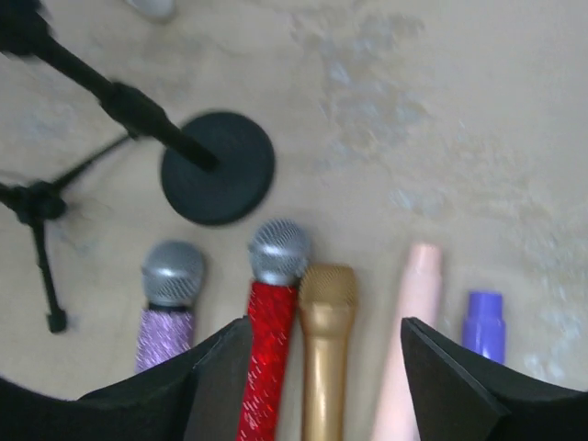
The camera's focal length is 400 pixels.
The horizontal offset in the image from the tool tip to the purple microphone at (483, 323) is 0.115 m to the right.
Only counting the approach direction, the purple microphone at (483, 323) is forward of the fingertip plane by 0.083 m.
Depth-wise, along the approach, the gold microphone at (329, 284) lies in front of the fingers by 0.109 m.
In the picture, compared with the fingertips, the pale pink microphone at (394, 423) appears lower.
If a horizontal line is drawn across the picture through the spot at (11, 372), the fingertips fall above it.
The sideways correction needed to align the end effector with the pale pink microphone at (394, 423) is 0.048 m to the right.
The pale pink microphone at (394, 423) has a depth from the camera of 0.287 m.
